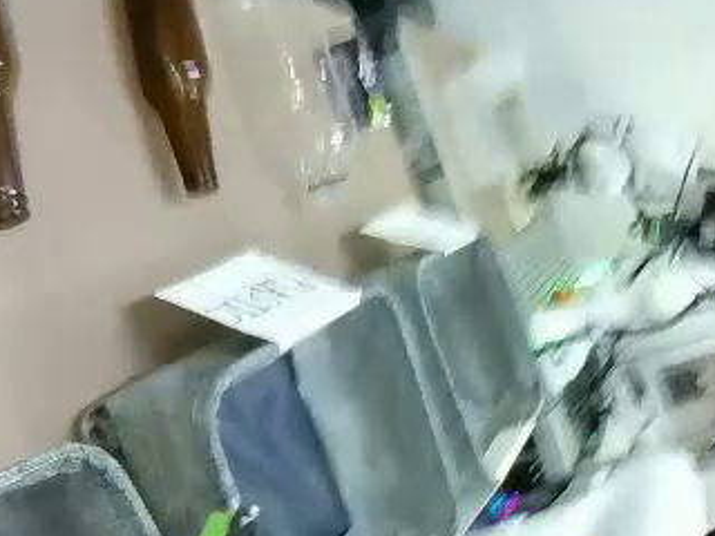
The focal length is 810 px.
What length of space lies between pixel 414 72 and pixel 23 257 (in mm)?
1571

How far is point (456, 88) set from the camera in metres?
2.134

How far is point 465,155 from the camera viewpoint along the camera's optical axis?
205.4 centimetres

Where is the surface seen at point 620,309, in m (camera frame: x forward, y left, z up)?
(2.005, -0.672, -0.100)

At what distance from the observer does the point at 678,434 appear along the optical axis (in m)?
2.990

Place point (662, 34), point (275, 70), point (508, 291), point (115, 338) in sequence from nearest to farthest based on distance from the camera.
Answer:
1. point (115, 338)
2. point (275, 70)
3. point (508, 291)
4. point (662, 34)

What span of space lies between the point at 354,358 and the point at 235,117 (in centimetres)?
24.3

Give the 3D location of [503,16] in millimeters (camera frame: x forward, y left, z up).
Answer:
(3498, -641, 1139)

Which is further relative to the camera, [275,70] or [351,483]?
[275,70]

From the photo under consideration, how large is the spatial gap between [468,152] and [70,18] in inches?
63.28

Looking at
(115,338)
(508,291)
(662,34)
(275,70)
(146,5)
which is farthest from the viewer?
(662,34)

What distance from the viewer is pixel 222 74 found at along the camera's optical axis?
28.58 inches

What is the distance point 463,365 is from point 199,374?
1.819ft

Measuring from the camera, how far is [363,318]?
657mm

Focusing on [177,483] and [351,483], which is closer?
[177,483]

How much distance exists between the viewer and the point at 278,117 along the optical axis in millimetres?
796

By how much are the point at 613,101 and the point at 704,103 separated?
0.410 meters

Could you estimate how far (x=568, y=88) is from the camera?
11.428 ft

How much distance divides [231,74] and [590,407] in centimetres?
196.1

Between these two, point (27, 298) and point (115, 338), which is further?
point (115, 338)

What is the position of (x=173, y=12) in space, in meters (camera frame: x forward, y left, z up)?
(0.603, 0.145, 0.200)

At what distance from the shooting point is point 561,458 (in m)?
2.088

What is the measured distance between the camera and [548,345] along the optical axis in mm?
2043
